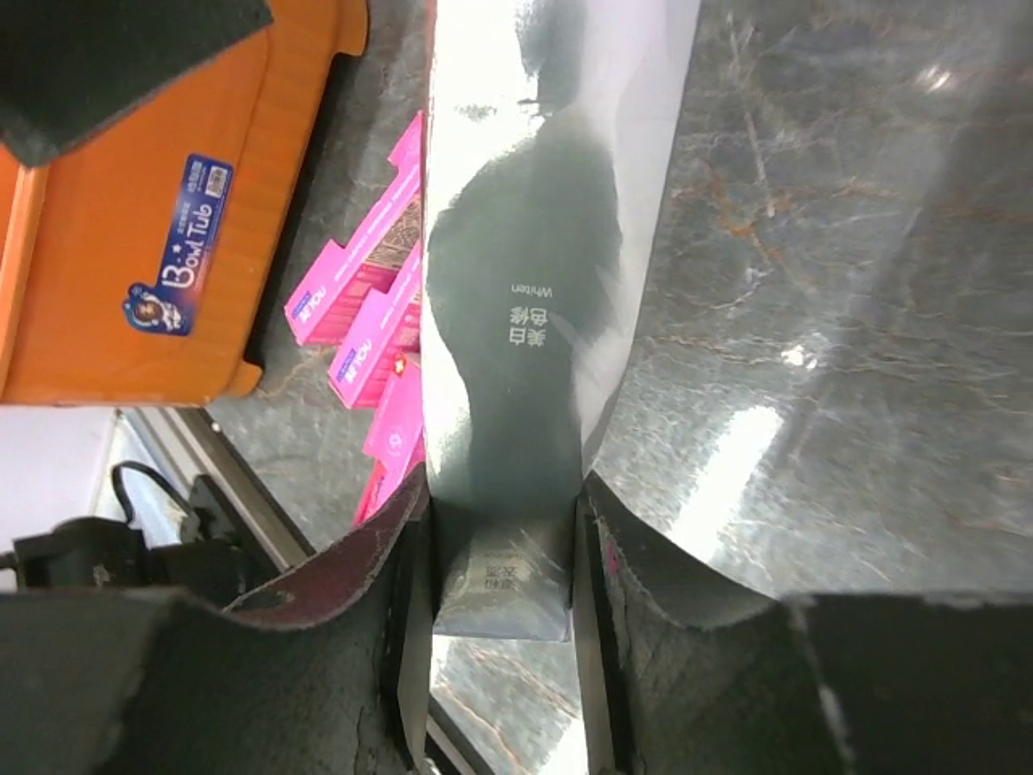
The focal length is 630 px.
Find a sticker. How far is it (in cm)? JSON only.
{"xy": [163, 307], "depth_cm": 41.0}
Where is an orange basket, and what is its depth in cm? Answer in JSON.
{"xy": [138, 246], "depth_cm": 38.0}
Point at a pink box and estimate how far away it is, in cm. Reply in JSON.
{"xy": [320, 310], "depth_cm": 38.4}
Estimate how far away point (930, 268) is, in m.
0.217
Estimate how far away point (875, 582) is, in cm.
22.3
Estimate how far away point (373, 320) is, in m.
0.351
